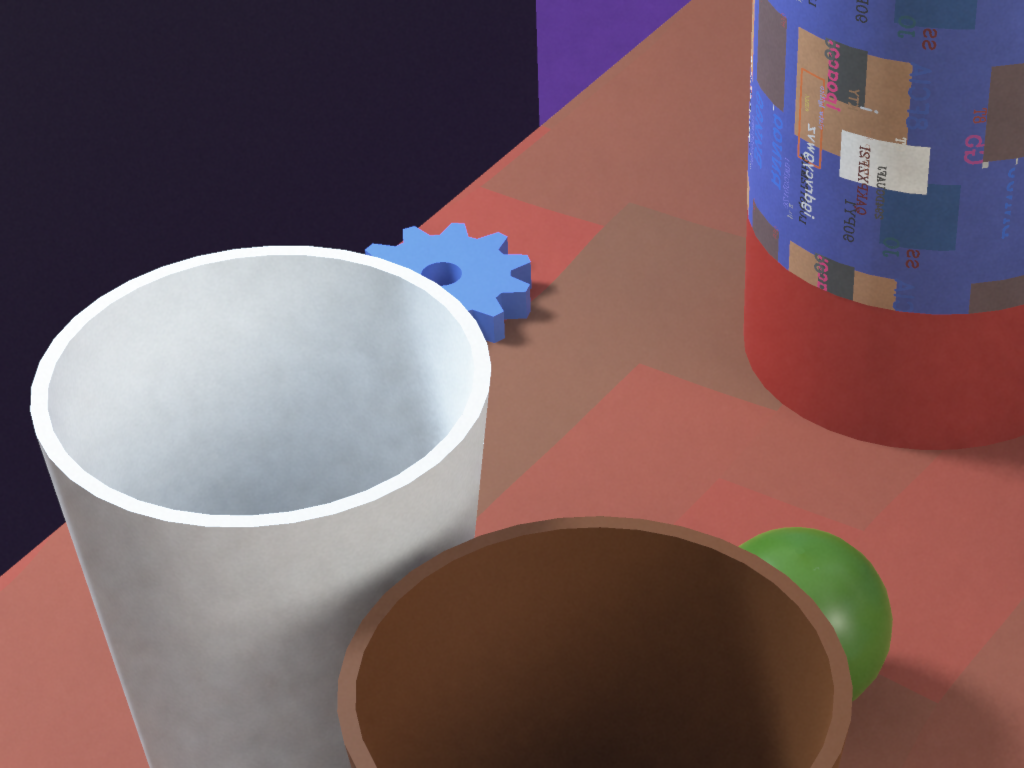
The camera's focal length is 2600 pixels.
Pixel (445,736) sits 46 cm from the camera.
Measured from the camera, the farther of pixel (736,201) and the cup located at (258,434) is pixel (736,201).
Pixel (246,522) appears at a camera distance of 44 cm.
